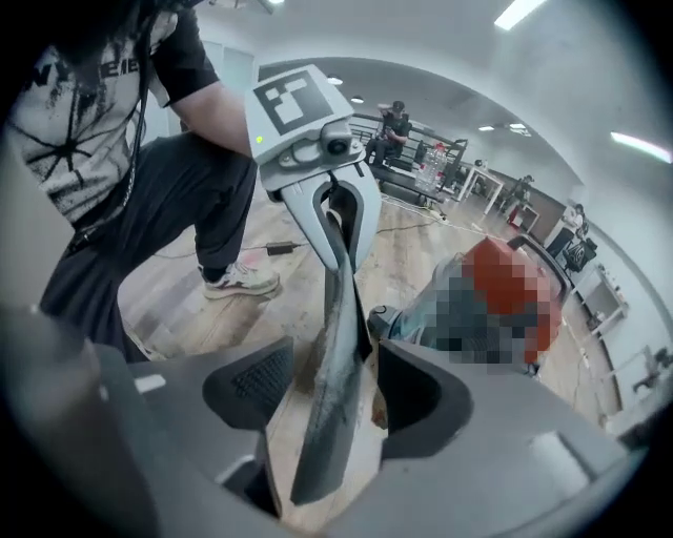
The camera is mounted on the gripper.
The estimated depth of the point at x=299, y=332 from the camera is four hundred eighty-eight millimetres.
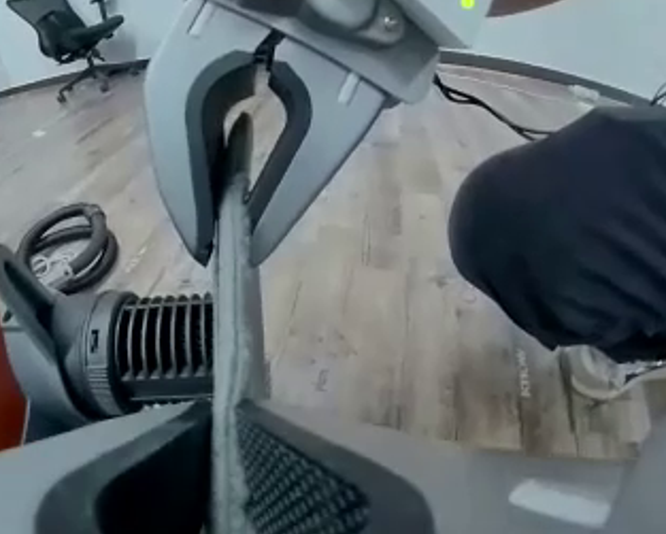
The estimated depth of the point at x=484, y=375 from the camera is five hundred fifty-five millimetres.
